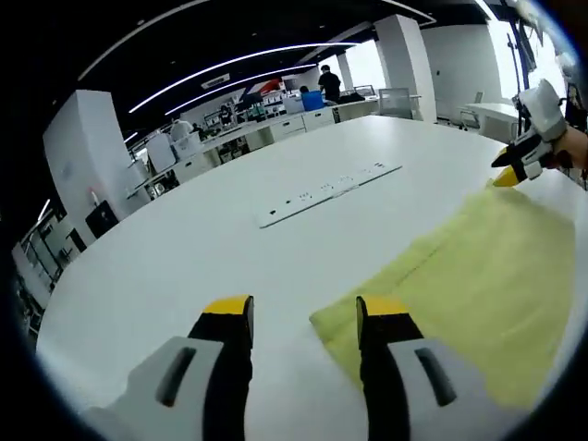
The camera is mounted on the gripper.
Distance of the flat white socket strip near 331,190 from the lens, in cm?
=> Depth: 33.2 cm.
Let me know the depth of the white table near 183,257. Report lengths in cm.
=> Roughly 30.1 cm from the viewpoint.
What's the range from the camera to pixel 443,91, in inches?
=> I'd estimate 105.5 in.
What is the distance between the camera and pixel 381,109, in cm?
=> Estimated at 222.4 cm.
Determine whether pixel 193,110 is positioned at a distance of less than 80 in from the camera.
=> No.
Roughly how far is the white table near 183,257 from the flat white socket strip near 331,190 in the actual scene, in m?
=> Close to 0.287 m.
